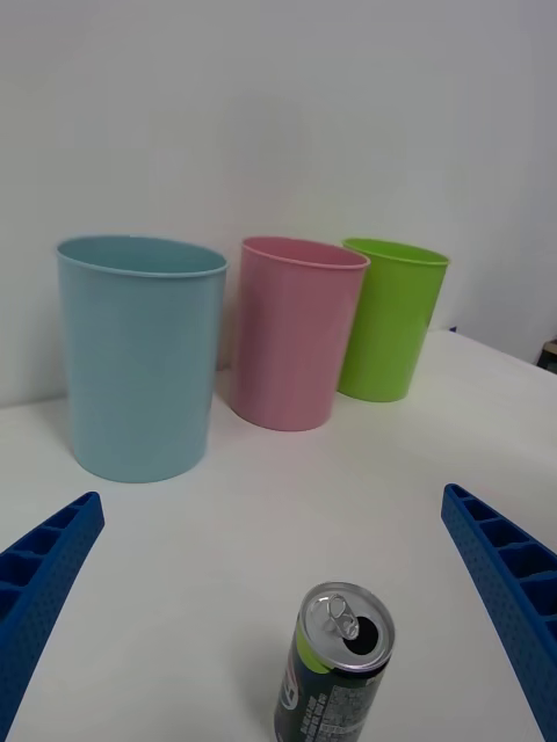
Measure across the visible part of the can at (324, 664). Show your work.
Physical size ~ 5.2 cm
Opposite edges: (287, 656), (381, 678)
Apparent size = sqrt((381 - 287)**2 + (678 - 656)**2) = 97 px
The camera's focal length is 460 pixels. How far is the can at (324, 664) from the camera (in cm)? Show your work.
Distance from the camera = focal length * physical size / apparent size = 460 * 5.2 / 97 = 24.7 cm
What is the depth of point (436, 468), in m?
0.570
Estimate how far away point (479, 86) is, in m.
0.799
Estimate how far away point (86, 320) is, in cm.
39.7
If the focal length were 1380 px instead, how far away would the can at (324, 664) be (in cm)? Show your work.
Distance from the camera = focal length * physical size / apparent size = 1380 * 5.2 / 97 = 74.0 cm
